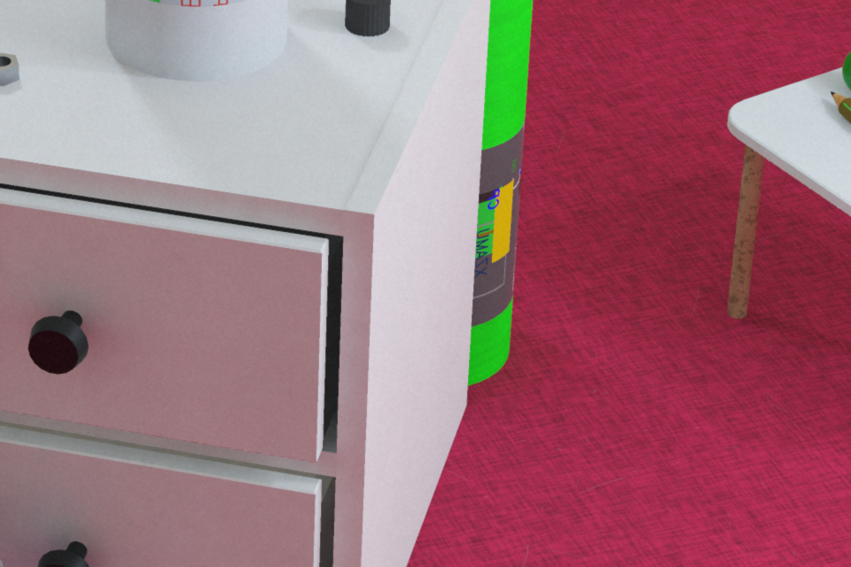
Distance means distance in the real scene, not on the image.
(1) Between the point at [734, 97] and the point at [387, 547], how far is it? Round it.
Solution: 0.6 m
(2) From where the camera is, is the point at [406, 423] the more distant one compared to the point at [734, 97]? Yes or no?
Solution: No
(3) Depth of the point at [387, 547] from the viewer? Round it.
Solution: 1.6 m
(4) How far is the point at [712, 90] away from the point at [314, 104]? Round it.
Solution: 0.6 m
